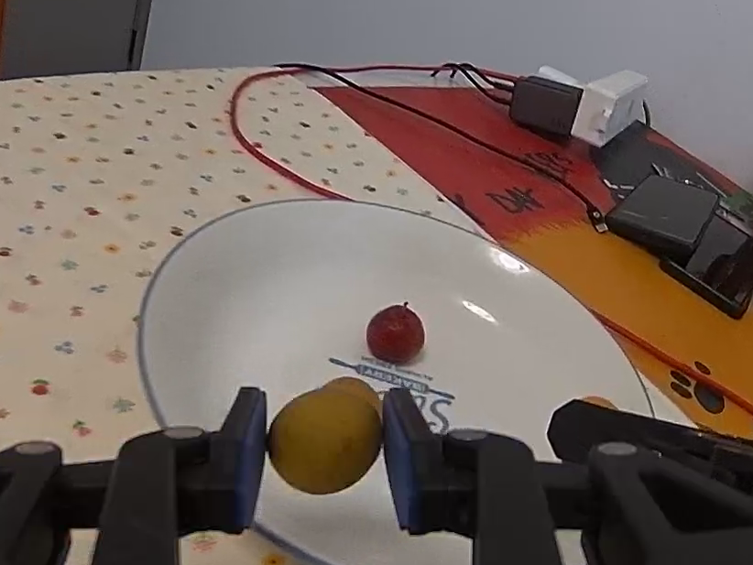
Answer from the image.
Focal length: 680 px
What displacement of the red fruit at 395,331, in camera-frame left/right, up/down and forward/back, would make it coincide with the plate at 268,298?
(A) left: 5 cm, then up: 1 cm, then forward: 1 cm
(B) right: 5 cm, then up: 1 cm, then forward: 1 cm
(A) left: 5 cm, then up: 1 cm, then forward: 1 cm
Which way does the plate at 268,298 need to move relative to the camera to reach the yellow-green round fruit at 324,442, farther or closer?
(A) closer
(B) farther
(A) closer
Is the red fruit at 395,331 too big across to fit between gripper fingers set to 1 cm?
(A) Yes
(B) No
(A) Yes
